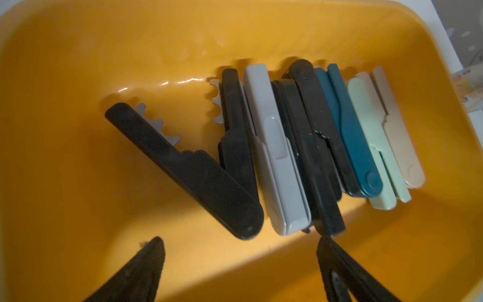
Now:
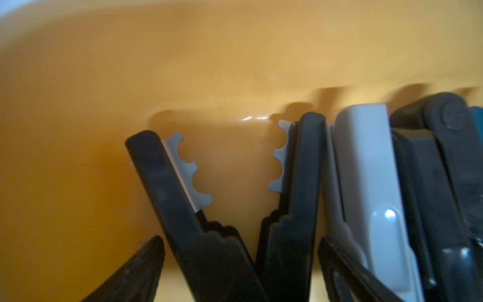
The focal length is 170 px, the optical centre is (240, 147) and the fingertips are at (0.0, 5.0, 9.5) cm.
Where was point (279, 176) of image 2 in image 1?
[220, 113]
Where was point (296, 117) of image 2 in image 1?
[220, 75]
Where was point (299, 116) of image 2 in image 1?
[221, 73]
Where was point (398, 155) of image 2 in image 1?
[276, 91]
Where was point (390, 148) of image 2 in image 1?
[270, 87]
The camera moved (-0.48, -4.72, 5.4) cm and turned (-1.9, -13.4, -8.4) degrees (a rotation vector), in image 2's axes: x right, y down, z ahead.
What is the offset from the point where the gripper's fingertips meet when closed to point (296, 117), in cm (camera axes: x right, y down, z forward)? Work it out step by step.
In image 1: (220, 75)
Lens distortion: small, but non-square pixels can throw off triangulation
Estimated depth ≈ 11.3 cm
Right of the camera = (x − centre x) × depth / focal length = (296 − 240) × 11.3 / 170 = 3.7 cm
Down from the camera = (y − centre y) × depth / focal length = (117 − 147) × 11.3 / 170 = -2.0 cm
From the fingertips = (right, down, depth) − fingertips = (3.7, -2.0, 11.3) − (0.0, 5.0, 9.5) = (3.7, -7.0, 1.8) cm
Between the fingers? no
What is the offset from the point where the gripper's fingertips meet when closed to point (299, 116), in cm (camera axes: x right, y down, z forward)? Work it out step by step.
In image 1: (221, 73)
Lens distortion: small, but non-square pixels can throw off triangulation
Estimated depth ≈ 11.3 cm
Right of the camera ≈ 3.9 cm
Down from the camera ≈ -1.9 cm
From the fingertips = (right, down, depth) − fingertips = (3.9, -1.9, 11.3) − (0.0, 5.0, 9.5) = (3.9, -6.9, 1.8) cm
Between the fingers? no
